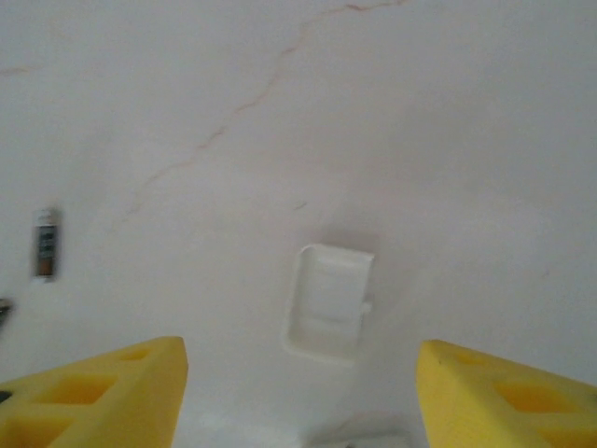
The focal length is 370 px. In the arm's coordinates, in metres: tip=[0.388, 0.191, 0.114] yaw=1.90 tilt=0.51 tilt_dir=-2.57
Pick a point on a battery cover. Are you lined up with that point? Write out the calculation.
Battery cover: pixel (328, 301)
Going straight down, the gripper lands at: (325, 295)
Gap right in the picture ≈ 0.002 m
Gap up in the picture ≈ -0.003 m
Picture right, in the arm's axes = (cos(yaw), sin(yaw)) = (cos(1.90), sin(1.90)) = (-0.323, 0.946)
Picture up, in the arm's axes = (-sin(yaw), cos(yaw)) = (-0.946, -0.323)
Move = gap right × picture right + gap up × picture up = 0.002 × (-0.323, 0.946) + (-0.003) × (-0.946, -0.323) = (0.002, 0.003) m
Goal = tip + move = (0.388, 0.191) + (0.002, 0.003) = (0.390, 0.194) m
Distance to move = √(0.002² + 0.003²) = 0.004 m
Lined up (within 0.02 m)? 0.004 < 0.02, so yes
